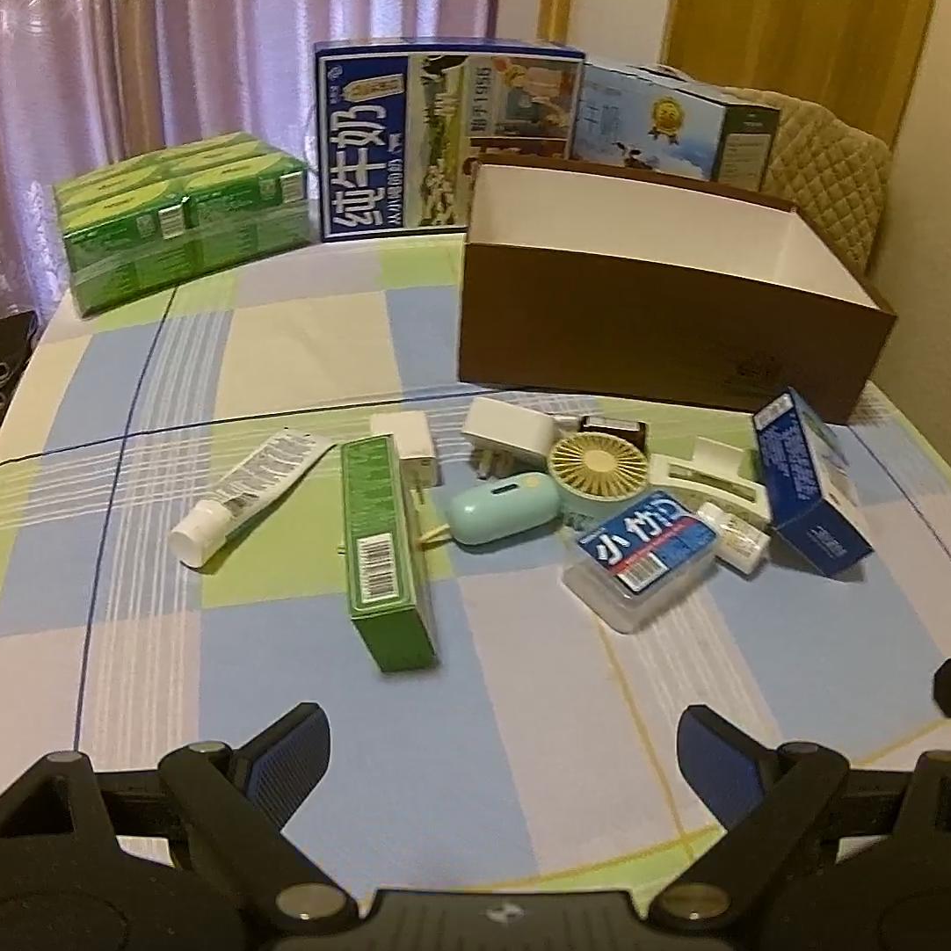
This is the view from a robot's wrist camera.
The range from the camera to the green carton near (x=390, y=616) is 291 millimeters.
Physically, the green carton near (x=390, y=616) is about 128 millimeters in length.
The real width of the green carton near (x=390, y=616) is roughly 35 millimeters.
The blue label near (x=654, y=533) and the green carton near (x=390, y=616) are 161 millimeters apart.
